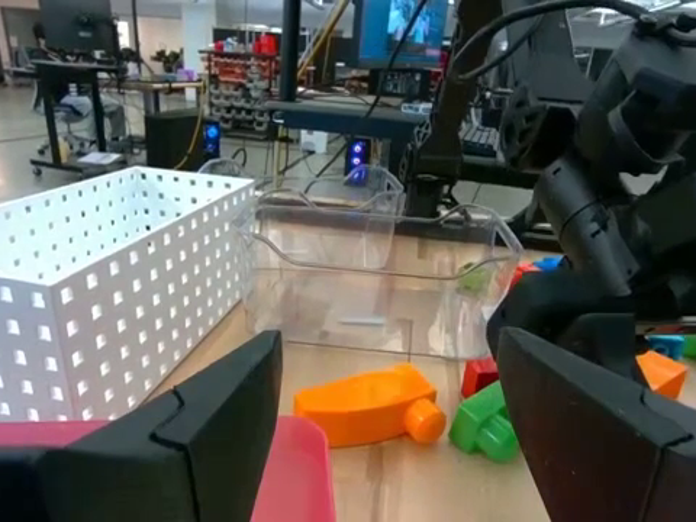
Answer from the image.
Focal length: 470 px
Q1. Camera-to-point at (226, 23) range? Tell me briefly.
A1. About 411.3 cm.

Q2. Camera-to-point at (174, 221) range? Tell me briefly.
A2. About 35.8 cm.

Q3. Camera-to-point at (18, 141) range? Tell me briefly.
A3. About 412.1 cm.

